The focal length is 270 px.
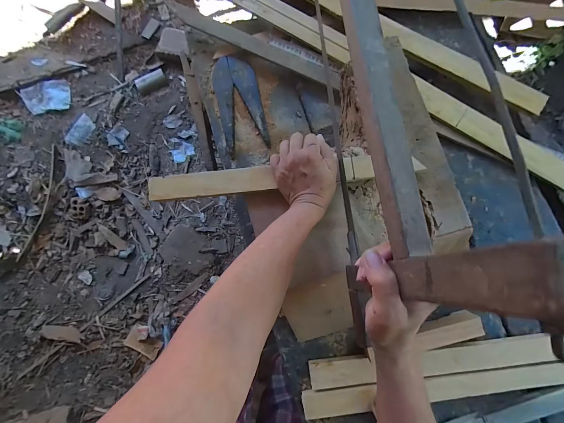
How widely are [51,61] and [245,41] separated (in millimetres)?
1283

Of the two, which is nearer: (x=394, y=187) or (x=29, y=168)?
(x=394, y=187)

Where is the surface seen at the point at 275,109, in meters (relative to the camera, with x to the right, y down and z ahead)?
(-0.014, -0.232, 0.614)

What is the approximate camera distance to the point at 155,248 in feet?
4.052

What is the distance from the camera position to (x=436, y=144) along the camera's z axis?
0.415m

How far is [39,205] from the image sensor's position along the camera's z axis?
4.245ft

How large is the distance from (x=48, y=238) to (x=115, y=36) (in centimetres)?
101.4

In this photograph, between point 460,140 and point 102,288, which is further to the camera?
point 102,288

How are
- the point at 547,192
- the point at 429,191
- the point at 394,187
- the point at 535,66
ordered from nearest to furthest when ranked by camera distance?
1. the point at 394,187
2. the point at 429,191
3. the point at 547,192
4. the point at 535,66

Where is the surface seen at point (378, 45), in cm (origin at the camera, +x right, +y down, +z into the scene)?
(9.3, -16.0, 26.0)

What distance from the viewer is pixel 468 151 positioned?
586mm

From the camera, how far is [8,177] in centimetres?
132.1

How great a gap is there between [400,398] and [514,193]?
0.527 m

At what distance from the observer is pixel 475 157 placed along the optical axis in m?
0.579

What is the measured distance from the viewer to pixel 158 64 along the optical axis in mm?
1286

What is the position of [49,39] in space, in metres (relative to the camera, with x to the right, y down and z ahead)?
(-1.106, -0.821, 1.283)

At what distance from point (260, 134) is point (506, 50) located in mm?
1401

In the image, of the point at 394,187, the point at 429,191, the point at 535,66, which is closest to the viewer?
the point at 394,187

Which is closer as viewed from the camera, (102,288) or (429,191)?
(429,191)

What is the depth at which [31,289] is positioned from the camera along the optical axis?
1.275m

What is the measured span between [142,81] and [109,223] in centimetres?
68.9

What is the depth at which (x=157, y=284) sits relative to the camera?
1211mm

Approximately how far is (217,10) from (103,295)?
1.466 metres
